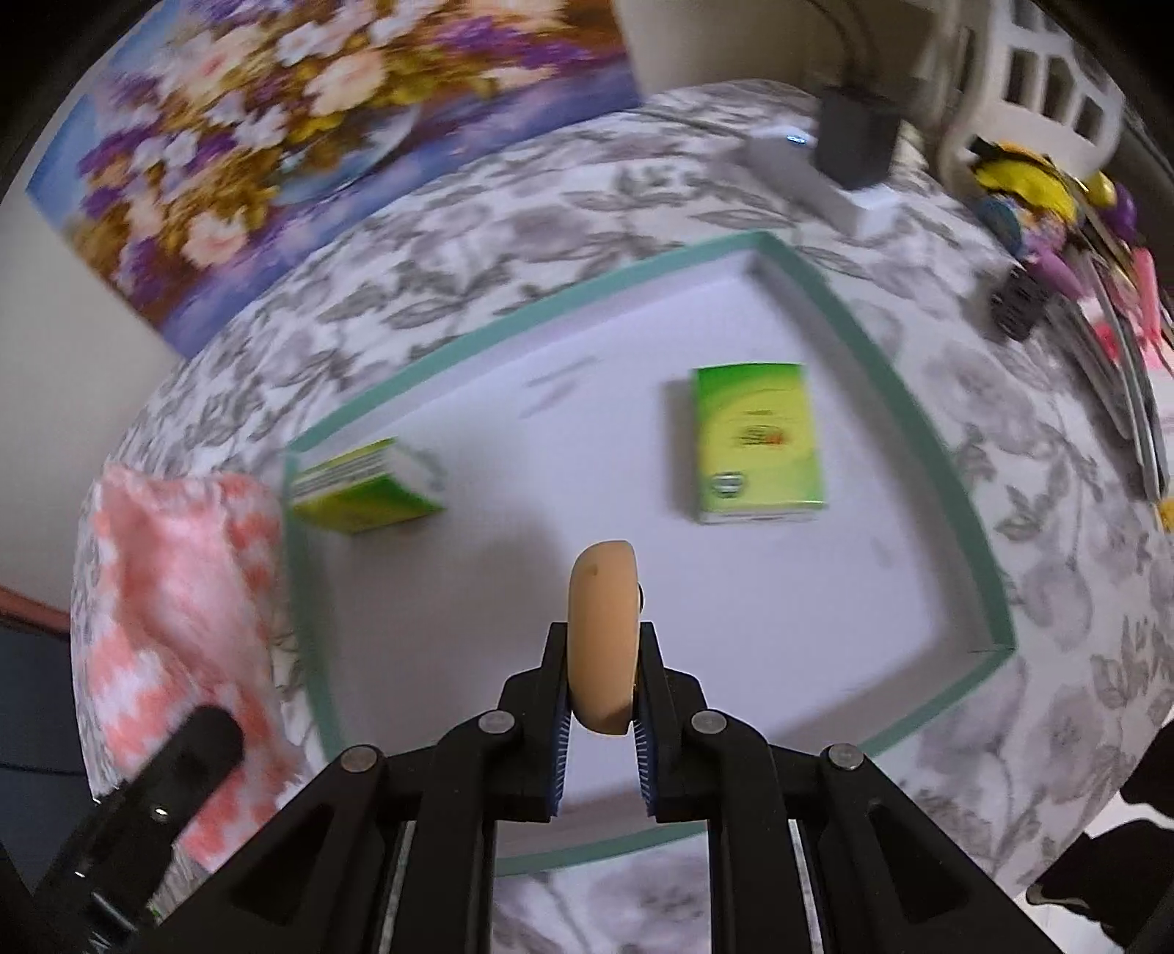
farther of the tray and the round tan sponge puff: The tray.
